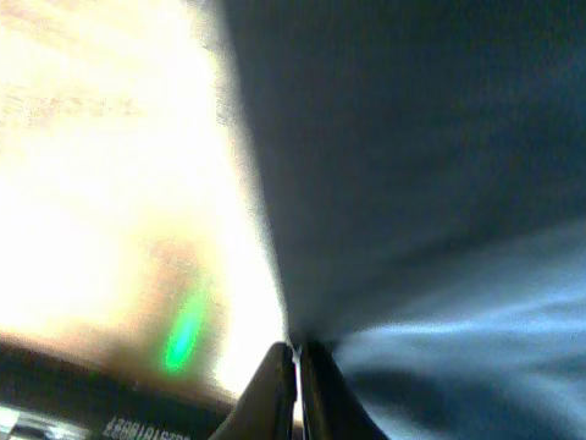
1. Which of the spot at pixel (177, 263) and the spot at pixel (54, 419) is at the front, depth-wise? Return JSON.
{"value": "spot at pixel (177, 263)"}
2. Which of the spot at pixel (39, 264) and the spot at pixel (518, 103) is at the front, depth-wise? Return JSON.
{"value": "spot at pixel (518, 103)"}
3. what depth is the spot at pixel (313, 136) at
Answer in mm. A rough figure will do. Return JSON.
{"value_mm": 86}
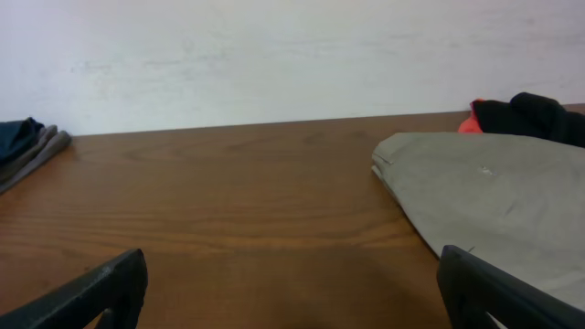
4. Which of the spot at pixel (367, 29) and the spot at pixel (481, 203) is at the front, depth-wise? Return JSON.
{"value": "spot at pixel (481, 203)"}
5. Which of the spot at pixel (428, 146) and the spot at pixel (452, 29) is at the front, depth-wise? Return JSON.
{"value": "spot at pixel (428, 146)"}
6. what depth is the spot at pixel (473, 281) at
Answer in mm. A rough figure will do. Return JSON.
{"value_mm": 75}
